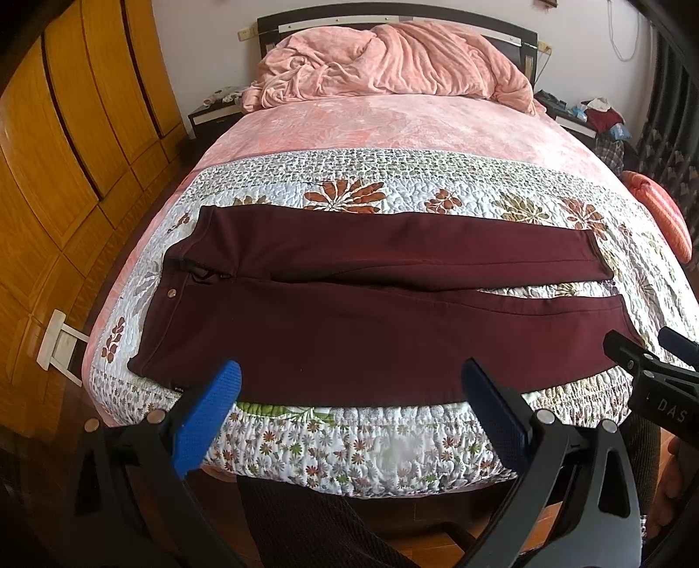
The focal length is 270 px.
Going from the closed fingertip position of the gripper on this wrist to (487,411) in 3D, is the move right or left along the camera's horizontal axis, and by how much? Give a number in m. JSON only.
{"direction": "right", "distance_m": 0.051}

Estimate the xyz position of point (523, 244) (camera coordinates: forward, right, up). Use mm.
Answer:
(425, 323, 82)

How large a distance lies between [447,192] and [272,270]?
0.396 metres

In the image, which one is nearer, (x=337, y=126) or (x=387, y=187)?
(x=387, y=187)

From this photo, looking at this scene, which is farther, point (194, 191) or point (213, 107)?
point (213, 107)

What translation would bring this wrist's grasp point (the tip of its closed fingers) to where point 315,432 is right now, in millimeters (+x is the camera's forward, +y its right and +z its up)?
(144, -42, -132)

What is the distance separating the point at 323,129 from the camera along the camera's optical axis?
0.790m

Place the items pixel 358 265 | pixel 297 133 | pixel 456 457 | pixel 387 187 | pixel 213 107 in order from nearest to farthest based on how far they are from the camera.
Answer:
pixel 456 457
pixel 358 265
pixel 387 187
pixel 297 133
pixel 213 107

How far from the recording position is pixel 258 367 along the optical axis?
32.3 cm

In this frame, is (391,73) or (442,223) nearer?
(442,223)

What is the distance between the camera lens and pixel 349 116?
2.826 ft

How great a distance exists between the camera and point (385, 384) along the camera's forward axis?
307 millimetres

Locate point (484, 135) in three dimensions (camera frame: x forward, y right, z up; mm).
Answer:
(751, 469, 537)

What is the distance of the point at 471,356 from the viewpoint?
1.047 ft

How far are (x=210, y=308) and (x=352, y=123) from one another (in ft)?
2.563

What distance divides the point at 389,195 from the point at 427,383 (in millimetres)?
383

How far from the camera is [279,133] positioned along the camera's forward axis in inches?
31.91

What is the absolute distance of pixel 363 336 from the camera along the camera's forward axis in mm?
345

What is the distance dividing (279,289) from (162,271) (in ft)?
0.917

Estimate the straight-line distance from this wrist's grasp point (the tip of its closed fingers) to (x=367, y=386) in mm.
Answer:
196

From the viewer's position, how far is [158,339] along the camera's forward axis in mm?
351

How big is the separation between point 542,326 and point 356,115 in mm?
928

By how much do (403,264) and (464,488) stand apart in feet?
1.109

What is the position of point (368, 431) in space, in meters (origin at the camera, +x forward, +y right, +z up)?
(0.276, 0.020, -0.165)

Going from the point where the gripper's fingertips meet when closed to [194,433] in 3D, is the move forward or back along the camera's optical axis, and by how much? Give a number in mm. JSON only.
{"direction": "back", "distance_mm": 63}

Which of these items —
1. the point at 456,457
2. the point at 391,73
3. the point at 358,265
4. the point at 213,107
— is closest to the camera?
the point at 456,457

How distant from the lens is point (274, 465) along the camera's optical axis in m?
0.245
